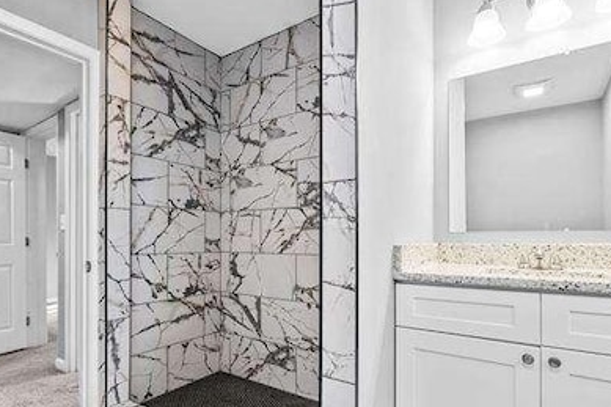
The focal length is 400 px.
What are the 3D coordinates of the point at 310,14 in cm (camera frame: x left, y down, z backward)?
(-3, -118, -267)

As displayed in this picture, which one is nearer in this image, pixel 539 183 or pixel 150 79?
pixel 539 183

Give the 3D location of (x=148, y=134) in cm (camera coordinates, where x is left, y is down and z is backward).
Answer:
(96, -41, -251)

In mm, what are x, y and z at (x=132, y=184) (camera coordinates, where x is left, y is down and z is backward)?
(1015, -98, -2375)

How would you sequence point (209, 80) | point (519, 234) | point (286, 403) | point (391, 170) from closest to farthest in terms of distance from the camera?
1. point (391, 170)
2. point (519, 234)
3. point (286, 403)
4. point (209, 80)

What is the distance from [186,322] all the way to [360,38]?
2135 mm

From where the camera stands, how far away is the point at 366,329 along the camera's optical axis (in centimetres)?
131

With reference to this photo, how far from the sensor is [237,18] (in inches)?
106

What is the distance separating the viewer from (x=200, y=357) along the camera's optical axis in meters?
2.75

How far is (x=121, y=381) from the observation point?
2.14 metres

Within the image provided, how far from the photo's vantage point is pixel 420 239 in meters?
1.89

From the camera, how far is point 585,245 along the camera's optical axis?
172cm

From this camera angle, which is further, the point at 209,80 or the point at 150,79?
the point at 209,80

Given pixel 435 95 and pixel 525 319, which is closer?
pixel 525 319

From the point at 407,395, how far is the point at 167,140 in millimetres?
2075

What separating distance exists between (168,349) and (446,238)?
6.06 feet

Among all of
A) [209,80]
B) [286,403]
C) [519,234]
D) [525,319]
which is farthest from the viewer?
[209,80]

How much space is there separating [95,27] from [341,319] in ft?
6.96

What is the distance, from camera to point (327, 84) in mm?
1357

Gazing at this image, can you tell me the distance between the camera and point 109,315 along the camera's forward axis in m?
2.13

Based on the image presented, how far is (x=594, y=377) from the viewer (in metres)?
1.15

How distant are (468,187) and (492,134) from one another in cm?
28

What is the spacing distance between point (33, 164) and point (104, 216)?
2.43 metres
